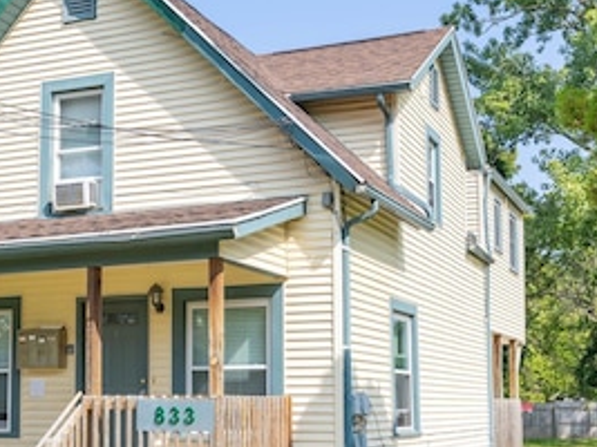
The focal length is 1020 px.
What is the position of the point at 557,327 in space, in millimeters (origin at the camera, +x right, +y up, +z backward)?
(10794, -4333, -42375)

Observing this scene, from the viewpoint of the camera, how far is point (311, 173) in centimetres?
1208

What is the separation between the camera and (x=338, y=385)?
11636 mm

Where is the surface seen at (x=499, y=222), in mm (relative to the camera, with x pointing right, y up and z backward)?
(4199, 21, -21270)

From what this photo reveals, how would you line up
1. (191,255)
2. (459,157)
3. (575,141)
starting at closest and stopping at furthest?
1. (191,255)
2. (459,157)
3. (575,141)

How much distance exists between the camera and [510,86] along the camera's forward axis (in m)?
33.1

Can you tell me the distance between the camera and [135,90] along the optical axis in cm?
1323

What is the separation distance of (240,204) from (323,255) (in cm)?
116

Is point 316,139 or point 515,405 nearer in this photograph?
point 316,139

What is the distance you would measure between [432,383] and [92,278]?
643cm

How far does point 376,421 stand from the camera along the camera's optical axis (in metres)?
12.7

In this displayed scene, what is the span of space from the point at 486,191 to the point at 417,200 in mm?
4883

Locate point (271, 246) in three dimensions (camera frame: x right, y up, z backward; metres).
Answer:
(-0.31, -0.27, -11.75)

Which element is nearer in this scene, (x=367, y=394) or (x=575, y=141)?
(x=367, y=394)

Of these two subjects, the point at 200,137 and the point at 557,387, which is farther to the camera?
the point at 557,387

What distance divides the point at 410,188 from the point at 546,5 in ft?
71.3

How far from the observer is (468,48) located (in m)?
35.5

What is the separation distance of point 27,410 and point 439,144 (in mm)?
7446

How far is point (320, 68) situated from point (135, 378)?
18.0 ft

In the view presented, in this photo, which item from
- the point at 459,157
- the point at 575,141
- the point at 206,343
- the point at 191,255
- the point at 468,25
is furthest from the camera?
the point at 468,25

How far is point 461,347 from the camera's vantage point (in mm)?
17574

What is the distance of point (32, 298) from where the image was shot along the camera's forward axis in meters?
13.7

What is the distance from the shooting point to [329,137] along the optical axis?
13.6 m
